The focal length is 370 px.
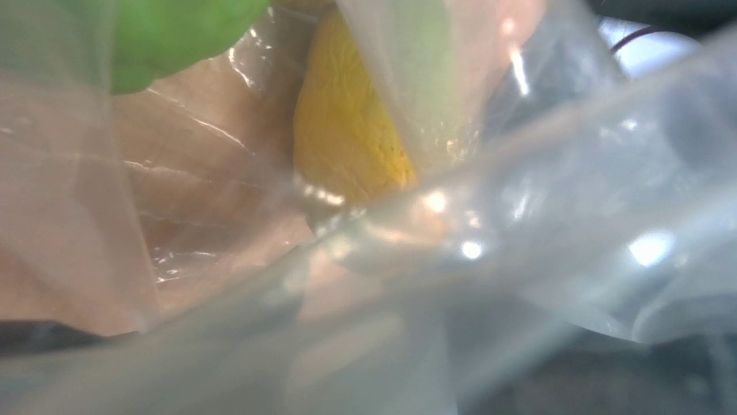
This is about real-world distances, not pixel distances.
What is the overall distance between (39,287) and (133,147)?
1.80 inches

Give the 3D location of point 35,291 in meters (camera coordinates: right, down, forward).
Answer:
(-0.093, 0.022, 0.102)

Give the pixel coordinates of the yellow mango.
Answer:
(346,130)

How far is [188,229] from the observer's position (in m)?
0.13

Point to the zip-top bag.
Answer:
(484,285)

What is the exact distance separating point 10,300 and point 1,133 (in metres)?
0.04

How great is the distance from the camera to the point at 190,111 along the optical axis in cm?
11.8

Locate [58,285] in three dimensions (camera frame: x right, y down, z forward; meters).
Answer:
(-0.090, 0.021, 0.105)

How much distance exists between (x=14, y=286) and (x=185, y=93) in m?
0.07

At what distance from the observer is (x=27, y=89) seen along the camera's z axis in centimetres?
8.8

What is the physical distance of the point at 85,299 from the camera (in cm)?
11.2

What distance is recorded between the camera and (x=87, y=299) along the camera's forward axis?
0.11 m

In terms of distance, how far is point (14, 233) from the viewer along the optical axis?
0.310 ft

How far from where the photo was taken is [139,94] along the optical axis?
0.10 meters

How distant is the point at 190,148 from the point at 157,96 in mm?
19

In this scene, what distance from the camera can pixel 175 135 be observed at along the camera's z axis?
0.12 meters

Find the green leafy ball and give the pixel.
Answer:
(164, 34)
